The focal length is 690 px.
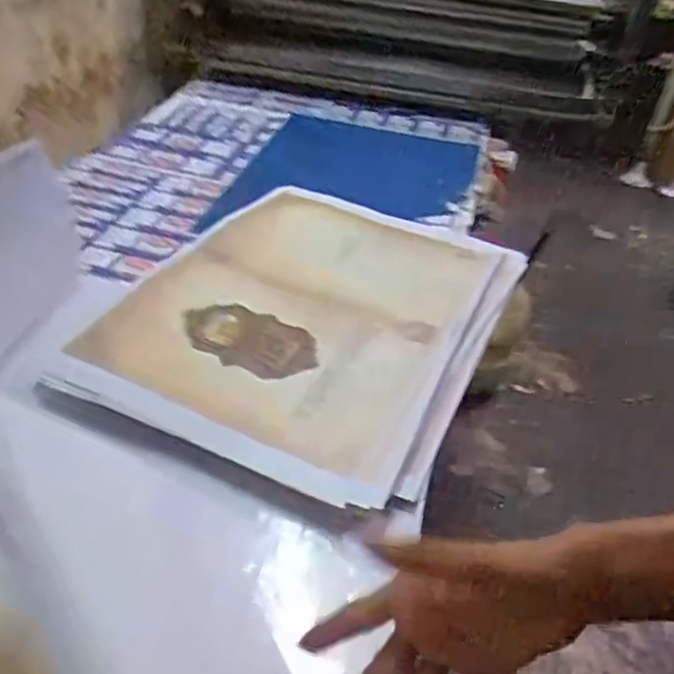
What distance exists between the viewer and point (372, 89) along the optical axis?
1354mm

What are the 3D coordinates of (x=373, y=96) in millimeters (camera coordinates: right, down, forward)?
(73, -475, 1355)

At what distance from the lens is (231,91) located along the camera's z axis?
4.363 ft

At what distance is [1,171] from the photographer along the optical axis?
762 mm

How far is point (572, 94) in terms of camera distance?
132.6cm

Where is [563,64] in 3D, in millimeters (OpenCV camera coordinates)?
(450, -541, 1364)

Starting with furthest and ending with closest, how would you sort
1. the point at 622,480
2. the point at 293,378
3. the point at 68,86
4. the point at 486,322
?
1. the point at 622,480
2. the point at 68,86
3. the point at 486,322
4. the point at 293,378

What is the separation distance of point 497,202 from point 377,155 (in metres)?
1.235

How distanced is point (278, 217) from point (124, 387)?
34.8 cm

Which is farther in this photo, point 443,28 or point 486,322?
point 443,28

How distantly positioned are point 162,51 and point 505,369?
1.170 metres

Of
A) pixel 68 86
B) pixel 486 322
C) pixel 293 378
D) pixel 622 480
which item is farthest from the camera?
pixel 622 480

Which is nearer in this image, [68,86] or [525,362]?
[68,86]

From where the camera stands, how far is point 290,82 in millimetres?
1368

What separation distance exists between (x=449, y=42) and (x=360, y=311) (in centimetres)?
87.6

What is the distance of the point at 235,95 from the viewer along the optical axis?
1322 mm

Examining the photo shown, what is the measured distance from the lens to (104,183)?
39.40 inches

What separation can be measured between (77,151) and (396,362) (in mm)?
801

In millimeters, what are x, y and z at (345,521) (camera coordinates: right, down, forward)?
(7, 144, 539)

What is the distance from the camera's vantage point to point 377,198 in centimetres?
158.6

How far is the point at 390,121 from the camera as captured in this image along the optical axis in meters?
1.322

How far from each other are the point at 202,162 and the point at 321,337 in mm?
504

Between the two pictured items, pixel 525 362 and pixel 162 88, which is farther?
pixel 525 362
